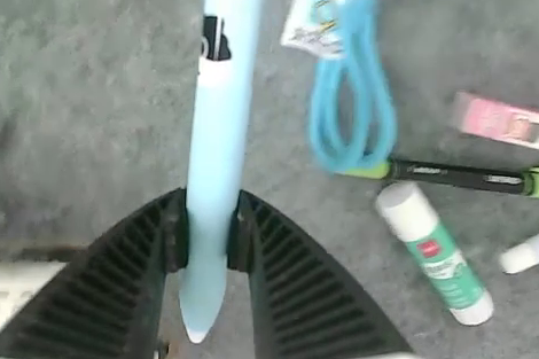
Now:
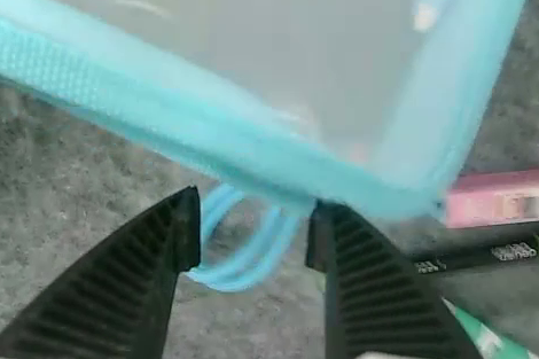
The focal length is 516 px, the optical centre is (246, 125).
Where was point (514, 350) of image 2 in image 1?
[472, 272]
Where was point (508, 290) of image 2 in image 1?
[477, 221]
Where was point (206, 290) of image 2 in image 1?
hidden
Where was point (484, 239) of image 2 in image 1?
[480, 161]
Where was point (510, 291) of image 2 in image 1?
[478, 223]
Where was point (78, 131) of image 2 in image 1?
out of view
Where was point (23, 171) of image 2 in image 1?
out of view
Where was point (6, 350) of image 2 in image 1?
on the gripper
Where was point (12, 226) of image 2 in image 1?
out of view
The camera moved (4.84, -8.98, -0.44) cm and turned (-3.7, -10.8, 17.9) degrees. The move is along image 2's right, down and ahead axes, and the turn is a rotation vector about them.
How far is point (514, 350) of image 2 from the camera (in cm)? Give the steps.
In image 1: (472, 272)
Lens distortion: small
Corrected for the turn = (472, 272) rotated by (3.7, 10.8, -17.9) degrees = (629, 152)
Parallax in y = 152 − 350 = -198 px
Pixels from centre = 152 − 125 = 27 px
Depth = (focal length × move down − pixels from centre × move ahead) / parallax = (516 × (-8.98) − 27 × (-0.44)) / (-198) = (-4633.68 − (-11.88)) / (-198) = -4621.8 / (-198) = 23.3 cm
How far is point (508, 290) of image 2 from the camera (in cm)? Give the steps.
In image 1: (477, 221)
Lens distortion: small
Corrected for the turn = (477, 221) rotated by (3.7, 10.8, -17.9) degrees = (619, 97)
Parallax in y = 97 − 290 = -193 px
Pixels from centre = 97 − 125 = -28 px
Depth = (focal length × move down − pixels from centre × move ahead) / parallax = (516 × (-8.98) − (-28) × (-0.44)) / (-193) = (-4633.68 − 12.32) / (-193) = -4646 / (-193) = 24.1 cm
